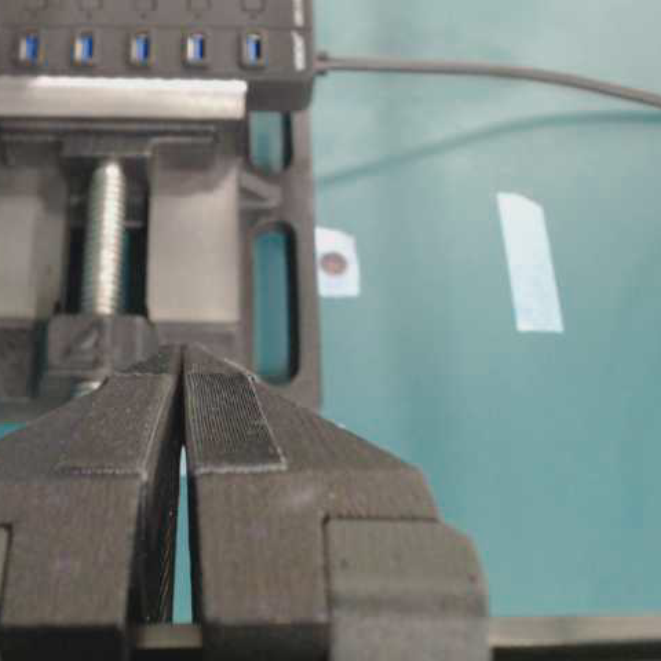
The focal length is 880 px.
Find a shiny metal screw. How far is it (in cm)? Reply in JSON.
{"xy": [108, 234], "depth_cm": 30.1}
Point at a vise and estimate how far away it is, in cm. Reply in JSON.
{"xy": [4, 276], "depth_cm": 30.5}
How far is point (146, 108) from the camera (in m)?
0.301
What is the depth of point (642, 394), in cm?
32.7
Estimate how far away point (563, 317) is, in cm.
34.0
